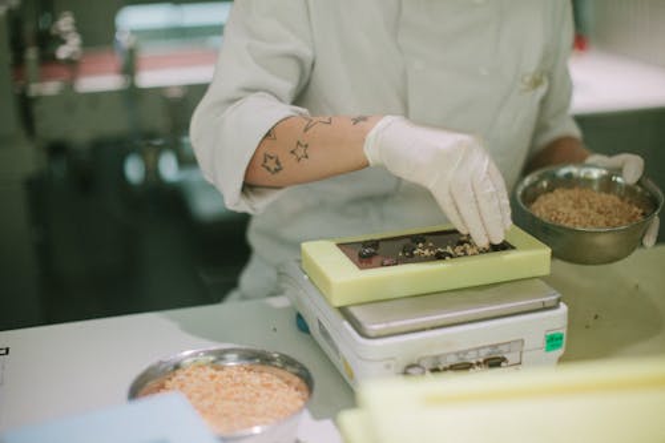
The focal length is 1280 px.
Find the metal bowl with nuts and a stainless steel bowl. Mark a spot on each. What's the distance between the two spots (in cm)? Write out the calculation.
Metal bowl with nuts: at (236, 390), depth ≈ 111.9 cm
Stainless steel bowl: at (236, 359), depth ≈ 116.0 cm
Offset across the image ≈ 2.3 cm
Depth offset = 116.0 - 111.9 = 4.1 cm
Distance = √(offset across the image² + depth offset²) = √(2.3² + 4.1²) = 4.7 cm
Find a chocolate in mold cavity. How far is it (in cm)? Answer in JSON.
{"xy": [415, 249], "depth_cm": 122.5}
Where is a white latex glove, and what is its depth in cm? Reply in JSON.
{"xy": [446, 174], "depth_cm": 121.9}
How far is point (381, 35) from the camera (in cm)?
138.1
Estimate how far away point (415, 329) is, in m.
1.131
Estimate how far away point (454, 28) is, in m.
1.396
